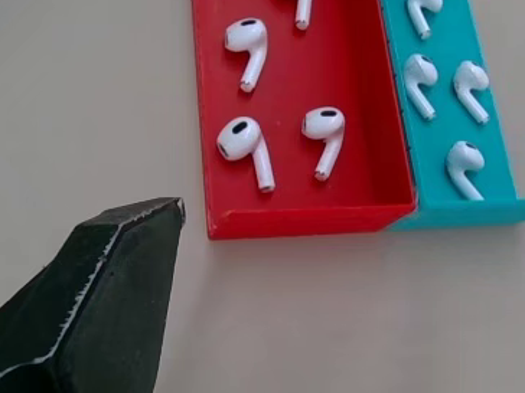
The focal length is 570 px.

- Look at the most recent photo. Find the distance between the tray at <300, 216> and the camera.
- 20.5cm.
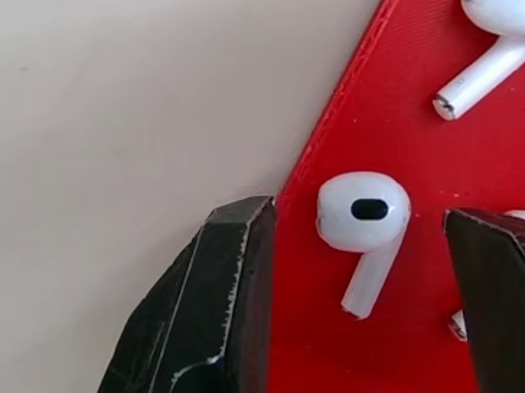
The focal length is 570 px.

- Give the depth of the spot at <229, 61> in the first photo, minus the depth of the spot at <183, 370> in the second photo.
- 18.3cm.
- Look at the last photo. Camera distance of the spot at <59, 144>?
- 10.8cm.
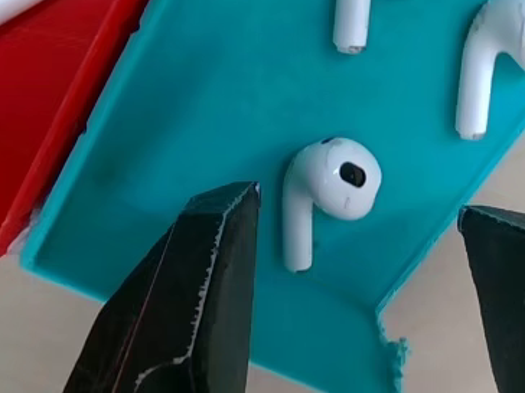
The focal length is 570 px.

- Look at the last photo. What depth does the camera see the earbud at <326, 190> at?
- 11.3cm.
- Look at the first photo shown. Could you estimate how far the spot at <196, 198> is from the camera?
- 22.4cm.
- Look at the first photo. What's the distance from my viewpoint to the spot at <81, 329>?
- 6.5cm.
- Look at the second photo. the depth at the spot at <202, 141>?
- 10.9cm.
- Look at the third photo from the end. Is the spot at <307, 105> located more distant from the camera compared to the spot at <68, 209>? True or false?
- True.
